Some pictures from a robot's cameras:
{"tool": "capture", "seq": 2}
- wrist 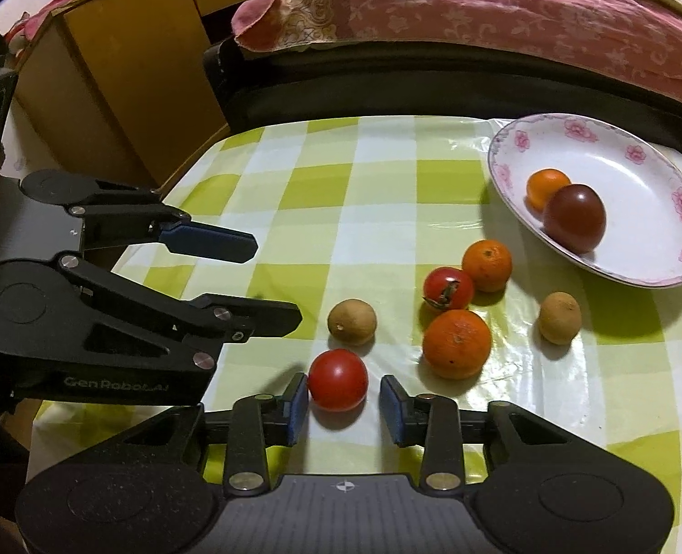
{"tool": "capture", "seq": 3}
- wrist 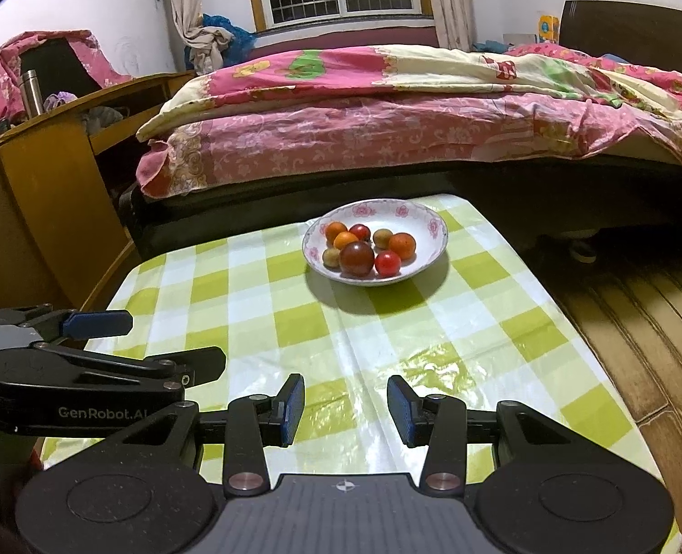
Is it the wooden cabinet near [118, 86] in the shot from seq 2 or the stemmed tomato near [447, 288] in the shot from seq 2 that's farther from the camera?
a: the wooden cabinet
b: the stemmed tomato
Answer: a
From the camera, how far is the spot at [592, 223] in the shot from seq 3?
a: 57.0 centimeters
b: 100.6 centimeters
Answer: a
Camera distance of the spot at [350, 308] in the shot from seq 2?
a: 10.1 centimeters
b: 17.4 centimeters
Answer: b
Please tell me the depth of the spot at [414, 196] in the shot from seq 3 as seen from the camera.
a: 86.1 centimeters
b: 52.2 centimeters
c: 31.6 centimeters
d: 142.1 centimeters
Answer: b
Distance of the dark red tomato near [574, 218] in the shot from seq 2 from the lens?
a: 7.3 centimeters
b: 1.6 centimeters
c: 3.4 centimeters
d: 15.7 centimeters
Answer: d
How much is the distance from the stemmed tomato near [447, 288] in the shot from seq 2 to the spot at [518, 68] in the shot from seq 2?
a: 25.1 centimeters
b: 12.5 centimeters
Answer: a
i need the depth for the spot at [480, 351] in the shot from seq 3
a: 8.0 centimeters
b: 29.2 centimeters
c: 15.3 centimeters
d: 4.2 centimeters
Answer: b
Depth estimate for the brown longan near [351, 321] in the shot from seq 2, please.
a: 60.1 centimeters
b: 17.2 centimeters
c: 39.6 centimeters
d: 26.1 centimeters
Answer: b
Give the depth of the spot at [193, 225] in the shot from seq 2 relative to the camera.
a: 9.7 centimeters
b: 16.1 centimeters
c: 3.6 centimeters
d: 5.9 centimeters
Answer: b
